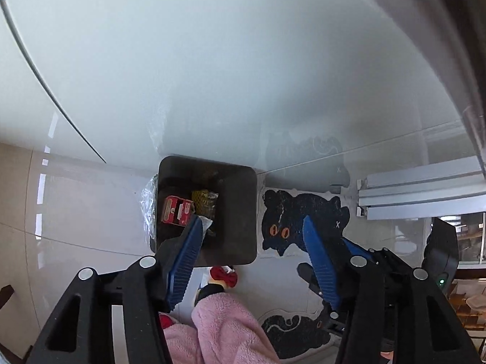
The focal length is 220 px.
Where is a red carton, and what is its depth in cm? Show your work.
Pixel: (176, 210)
Edge pixels: (175, 225), (180, 197)
Size in the image = √((180 - 175)² + (225 - 197)²) = 28 px
Physical size ≈ 6.1 cm
Depth = focal length × physical size / size in the image = 220 × 6.1 / 28 = 47.9 cm
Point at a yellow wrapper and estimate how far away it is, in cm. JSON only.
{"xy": [205, 203], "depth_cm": 54.1}
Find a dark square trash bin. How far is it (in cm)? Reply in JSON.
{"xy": [239, 212], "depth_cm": 47.4}
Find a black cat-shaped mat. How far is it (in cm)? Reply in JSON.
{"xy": [297, 223], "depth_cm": 91.0}
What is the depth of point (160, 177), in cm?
36.0
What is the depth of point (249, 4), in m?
0.081
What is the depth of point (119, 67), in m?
0.126
